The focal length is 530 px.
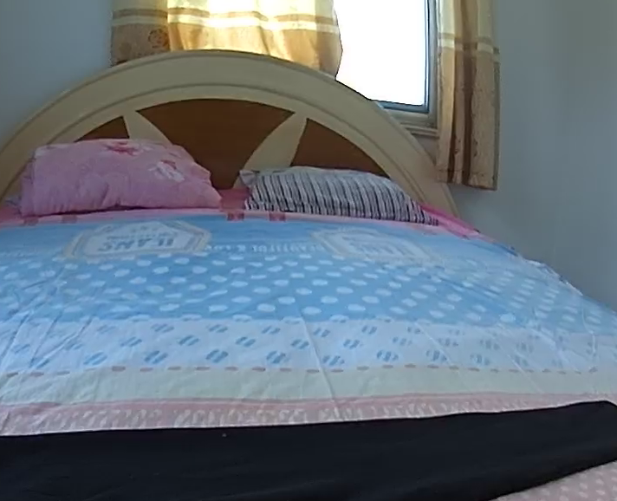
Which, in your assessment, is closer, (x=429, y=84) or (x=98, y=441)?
(x=98, y=441)

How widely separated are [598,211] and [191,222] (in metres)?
1.772

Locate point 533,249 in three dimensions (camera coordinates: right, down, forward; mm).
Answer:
(1047, -52, 2313)

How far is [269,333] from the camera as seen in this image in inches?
28.74

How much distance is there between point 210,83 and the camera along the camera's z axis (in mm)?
1895

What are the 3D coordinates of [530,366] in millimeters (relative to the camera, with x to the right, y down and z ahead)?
(332, 149, 719)

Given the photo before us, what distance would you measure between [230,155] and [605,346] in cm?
148.0

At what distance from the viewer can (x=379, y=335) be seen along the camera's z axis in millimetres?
759

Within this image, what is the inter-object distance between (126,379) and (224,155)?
4.922 feet

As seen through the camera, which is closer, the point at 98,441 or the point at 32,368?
the point at 98,441

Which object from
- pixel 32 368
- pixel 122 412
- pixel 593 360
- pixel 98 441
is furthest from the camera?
pixel 593 360

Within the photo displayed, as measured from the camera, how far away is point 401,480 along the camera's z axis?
1.398ft

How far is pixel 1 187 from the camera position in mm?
1786

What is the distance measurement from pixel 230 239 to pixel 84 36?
117.4cm

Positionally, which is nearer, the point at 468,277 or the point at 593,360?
the point at 593,360

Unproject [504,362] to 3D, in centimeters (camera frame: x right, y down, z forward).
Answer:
(28.9, 14.5, 72.1)

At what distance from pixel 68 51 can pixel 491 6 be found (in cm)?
170.3

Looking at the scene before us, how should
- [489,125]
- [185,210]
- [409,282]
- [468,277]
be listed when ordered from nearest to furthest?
[409,282] < [468,277] < [185,210] < [489,125]

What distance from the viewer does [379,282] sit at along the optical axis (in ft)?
3.348

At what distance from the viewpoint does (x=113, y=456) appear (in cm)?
41.0

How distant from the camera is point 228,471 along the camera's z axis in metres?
0.412

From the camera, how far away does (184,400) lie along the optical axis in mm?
530

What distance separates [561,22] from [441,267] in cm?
171.9
